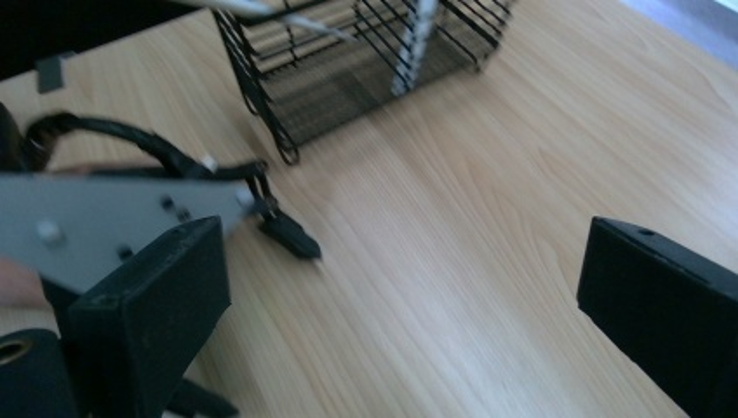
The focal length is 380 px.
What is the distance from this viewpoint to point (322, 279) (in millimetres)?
248

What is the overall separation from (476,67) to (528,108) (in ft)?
0.204

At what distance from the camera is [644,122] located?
309 mm

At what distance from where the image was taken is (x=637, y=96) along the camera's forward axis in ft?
1.062

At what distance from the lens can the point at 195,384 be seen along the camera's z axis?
0.649 ft

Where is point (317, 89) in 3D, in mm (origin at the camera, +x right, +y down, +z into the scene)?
(-44, -103, 329)

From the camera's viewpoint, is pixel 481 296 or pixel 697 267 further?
pixel 481 296

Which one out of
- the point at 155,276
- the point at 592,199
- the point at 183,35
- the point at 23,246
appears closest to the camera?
the point at 155,276

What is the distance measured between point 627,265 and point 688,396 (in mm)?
24

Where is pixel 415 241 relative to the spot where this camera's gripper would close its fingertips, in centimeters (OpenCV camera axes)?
(2.3, 1.6, 14.7)

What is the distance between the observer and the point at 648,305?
74 mm

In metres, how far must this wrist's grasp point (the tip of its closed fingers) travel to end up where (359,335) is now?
0.138

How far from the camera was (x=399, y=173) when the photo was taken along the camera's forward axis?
11.31 inches

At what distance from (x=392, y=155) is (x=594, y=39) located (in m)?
0.242

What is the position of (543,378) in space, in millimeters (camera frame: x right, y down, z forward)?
(101, 98, 216)

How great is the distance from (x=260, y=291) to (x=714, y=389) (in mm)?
223

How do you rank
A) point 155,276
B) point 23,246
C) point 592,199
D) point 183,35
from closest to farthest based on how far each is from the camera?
point 155,276, point 23,246, point 592,199, point 183,35

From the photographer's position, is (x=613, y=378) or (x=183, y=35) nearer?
(x=613, y=378)

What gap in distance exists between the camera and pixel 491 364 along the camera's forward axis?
0.722 ft

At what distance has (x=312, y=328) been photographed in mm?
232

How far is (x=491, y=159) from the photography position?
29.3 centimetres

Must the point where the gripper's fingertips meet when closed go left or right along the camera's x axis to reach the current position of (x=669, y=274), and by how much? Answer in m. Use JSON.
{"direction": "right", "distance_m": 0.046}

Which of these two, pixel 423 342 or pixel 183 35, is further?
pixel 183 35

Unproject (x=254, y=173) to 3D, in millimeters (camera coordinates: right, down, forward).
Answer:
(-64, -20, 215)

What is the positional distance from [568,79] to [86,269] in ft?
1.211

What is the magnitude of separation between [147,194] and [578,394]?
0.240 metres

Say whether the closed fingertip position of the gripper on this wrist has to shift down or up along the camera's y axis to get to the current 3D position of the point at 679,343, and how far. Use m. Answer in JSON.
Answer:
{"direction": "down", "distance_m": 0.018}
